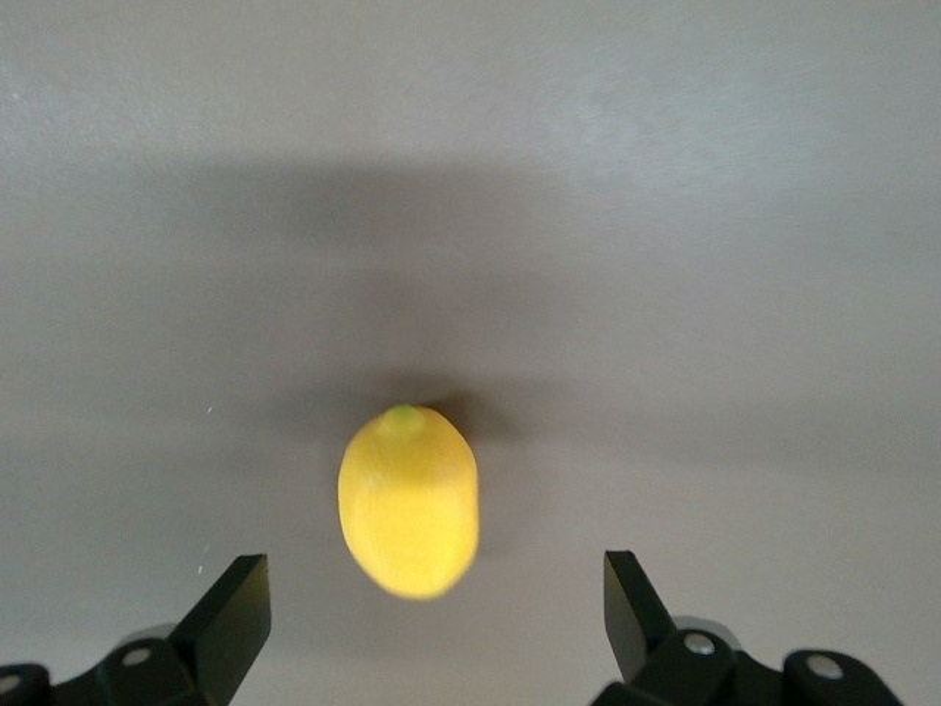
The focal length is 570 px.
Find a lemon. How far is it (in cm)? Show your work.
Position in the image: (406, 491)
Opposite edges: (408, 406), (408, 597)
Size in the image = 597 − 406 = 191 px
True size ≈ 8.3 cm
Distance from the camera = focal length × true size ÷ size in the image = 570 × 8.3 ÷ 191 = 24.8 cm
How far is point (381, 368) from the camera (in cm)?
26.7
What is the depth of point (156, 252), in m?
0.258
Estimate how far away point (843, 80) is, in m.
0.217
